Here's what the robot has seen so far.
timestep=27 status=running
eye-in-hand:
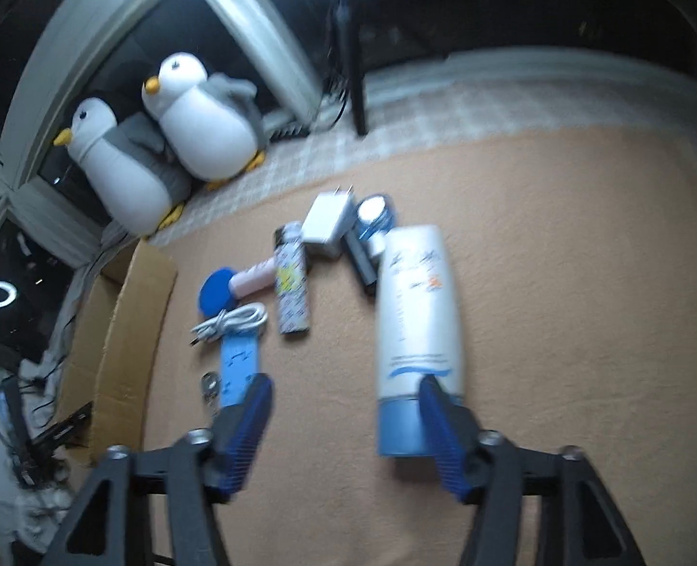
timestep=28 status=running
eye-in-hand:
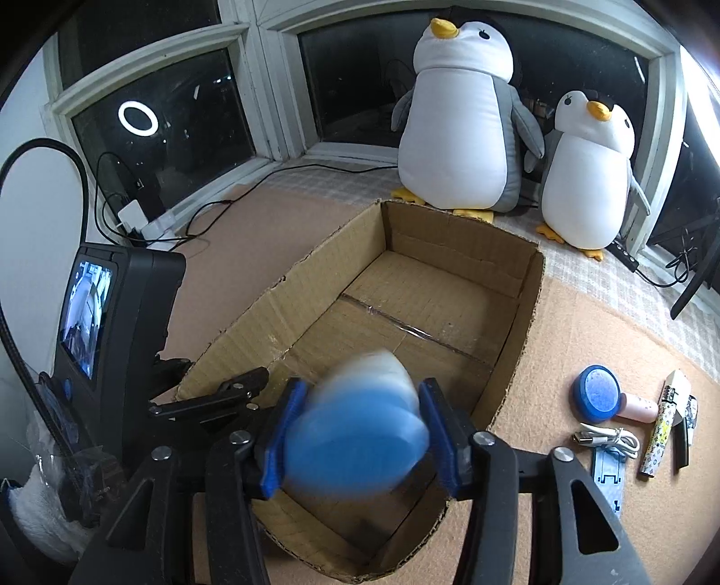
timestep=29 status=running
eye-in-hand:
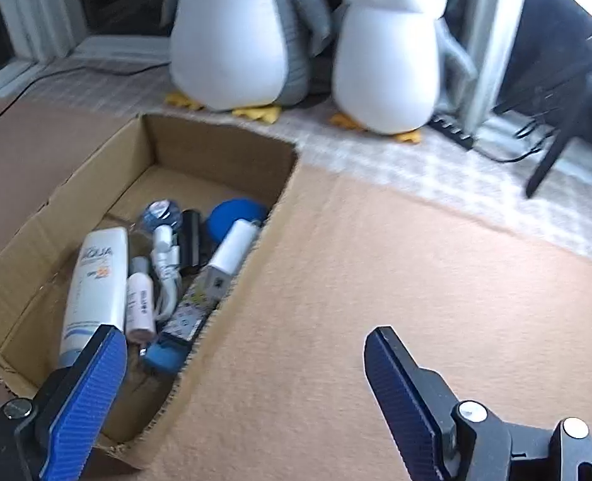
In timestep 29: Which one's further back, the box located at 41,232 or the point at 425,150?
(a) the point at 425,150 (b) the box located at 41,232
a

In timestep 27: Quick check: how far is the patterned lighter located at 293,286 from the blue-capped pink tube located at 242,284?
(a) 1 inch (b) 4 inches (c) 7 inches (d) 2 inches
d

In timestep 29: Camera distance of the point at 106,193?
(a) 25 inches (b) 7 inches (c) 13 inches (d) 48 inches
c

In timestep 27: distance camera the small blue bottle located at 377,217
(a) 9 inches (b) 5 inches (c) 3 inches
a

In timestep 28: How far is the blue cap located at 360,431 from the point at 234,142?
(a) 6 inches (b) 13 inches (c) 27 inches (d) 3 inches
c

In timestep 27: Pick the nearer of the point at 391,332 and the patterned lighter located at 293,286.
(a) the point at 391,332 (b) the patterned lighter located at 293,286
a

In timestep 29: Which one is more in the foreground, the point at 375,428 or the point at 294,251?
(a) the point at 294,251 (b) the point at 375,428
b

